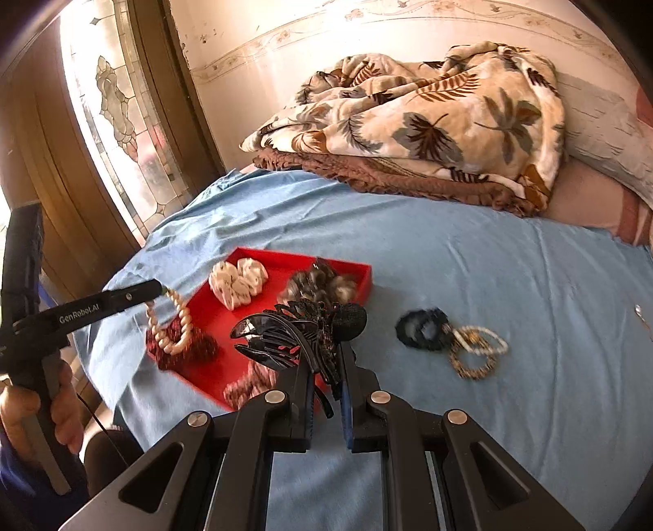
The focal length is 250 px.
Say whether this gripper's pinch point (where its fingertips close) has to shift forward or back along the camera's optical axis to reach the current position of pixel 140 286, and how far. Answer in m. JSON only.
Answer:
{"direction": "forward", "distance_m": 0.045}

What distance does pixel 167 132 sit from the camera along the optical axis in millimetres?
831

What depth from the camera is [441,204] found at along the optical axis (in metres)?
0.469

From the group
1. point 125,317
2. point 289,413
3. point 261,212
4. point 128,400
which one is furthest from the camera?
point 261,212

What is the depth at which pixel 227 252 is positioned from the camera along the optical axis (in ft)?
1.541

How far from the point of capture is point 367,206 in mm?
489

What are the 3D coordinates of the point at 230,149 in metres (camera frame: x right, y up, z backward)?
(-0.467, 0.679, -1.092)

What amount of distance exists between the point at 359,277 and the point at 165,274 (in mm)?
417

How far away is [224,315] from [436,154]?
47.7 cm

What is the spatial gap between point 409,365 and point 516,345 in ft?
0.466

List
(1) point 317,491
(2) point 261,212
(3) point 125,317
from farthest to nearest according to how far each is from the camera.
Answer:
(2) point 261,212 > (3) point 125,317 > (1) point 317,491

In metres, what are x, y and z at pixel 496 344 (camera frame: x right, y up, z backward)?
(0.207, -0.074, -0.237)

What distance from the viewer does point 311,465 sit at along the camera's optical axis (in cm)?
18.9

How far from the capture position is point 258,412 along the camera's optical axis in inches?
2.78

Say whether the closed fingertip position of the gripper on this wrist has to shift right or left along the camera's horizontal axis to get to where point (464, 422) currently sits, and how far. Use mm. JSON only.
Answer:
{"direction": "right", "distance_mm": 44}

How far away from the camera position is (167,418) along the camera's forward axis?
0.762 ft

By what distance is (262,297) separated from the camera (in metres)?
0.360

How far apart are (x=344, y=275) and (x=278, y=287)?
109mm

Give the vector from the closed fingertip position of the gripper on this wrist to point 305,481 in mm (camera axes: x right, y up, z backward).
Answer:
(-16, -147, -48)

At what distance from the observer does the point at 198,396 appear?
0.256 meters

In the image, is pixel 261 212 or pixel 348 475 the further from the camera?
pixel 261 212

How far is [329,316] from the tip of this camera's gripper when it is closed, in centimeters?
1.9

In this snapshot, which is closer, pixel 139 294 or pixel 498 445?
pixel 498 445

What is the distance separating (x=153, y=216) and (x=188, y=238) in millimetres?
579

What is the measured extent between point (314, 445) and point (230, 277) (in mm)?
259

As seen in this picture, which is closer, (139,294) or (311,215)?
(139,294)

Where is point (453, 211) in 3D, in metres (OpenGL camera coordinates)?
(0.264, 0.142, -0.441)
